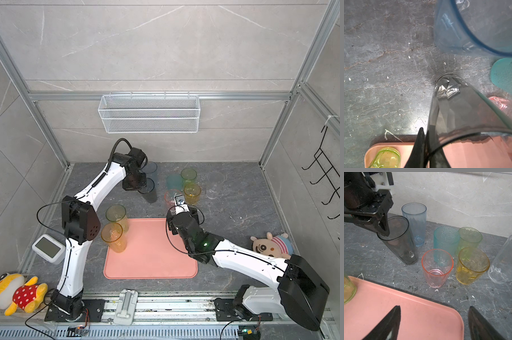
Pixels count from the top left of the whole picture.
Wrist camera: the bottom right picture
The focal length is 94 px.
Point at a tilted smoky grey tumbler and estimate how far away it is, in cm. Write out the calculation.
Location: (401, 245)
Edge pixels: (391, 251), (411, 231)
Apparent size = sqrt((411 - 391)^2 + (251 - 231)^2) = 28 px
Physical size: about 7.0 cm
Depth = focal length * physical size / apparent size = 94 * 7.0 / 28 = 23.5 cm
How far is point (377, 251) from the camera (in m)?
0.38
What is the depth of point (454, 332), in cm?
22.6
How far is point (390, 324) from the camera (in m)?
0.07
